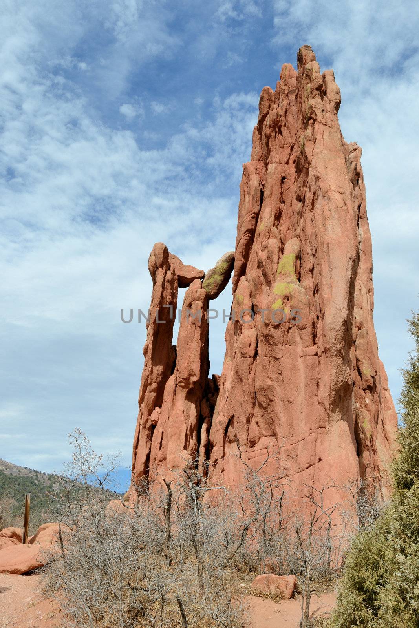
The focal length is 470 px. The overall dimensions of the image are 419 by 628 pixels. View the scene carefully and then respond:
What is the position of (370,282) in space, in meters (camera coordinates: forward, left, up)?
(23.64, -8.15, 1.62)

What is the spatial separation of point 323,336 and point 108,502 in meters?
9.18

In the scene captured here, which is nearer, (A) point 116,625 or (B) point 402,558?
(B) point 402,558

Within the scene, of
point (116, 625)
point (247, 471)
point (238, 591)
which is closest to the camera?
point (116, 625)

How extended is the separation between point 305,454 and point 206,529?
514 cm

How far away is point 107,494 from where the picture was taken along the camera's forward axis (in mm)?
13039

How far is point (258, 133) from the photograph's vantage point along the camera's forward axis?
26.8 m

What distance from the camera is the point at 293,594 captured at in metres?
10.8

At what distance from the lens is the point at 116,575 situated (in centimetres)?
964

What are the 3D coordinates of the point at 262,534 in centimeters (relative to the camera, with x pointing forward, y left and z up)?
(1343, -153, -633)

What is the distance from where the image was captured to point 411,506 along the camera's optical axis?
18.6 ft

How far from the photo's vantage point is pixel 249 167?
25.7 m

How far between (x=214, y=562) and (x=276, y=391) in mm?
8230

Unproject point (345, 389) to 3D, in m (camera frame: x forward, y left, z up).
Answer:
(16.83, -4.89, -2.70)

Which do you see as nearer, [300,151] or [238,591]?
[238,591]

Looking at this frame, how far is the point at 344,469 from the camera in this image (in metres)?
15.5

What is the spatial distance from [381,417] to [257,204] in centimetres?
1204

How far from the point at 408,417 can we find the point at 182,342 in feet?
63.5

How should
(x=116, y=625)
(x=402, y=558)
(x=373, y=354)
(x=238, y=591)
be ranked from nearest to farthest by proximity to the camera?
(x=402, y=558) → (x=116, y=625) → (x=238, y=591) → (x=373, y=354)

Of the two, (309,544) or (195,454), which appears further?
(195,454)

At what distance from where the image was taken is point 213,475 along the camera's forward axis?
21281mm

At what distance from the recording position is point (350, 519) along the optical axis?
14102mm

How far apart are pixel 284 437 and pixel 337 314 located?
15.9ft
